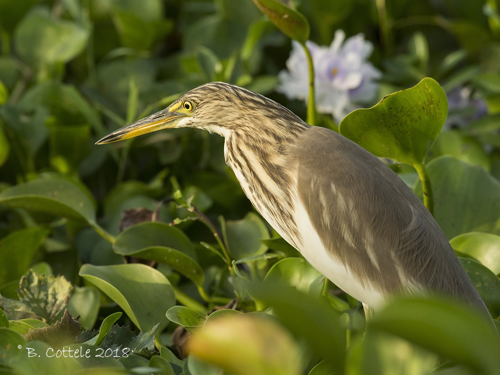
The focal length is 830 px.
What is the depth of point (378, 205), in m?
0.48
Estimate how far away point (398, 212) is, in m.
0.48
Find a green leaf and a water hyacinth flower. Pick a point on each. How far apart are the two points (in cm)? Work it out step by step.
Green leaf: pixel (400, 123), depth ≈ 53.1 cm
Water hyacinth flower: pixel (333, 75), depth ≈ 72.4 cm
Difference across the image ≈ 6.2 cm
Depth difference = 72.4 - 53.1 = 19.3 cm
Straight-line distance = sqrt(difference across the image^2 + depth difference^2) = sqrt(6.2^2 + 19.3^2) = 20.3 cm
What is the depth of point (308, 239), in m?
0.49
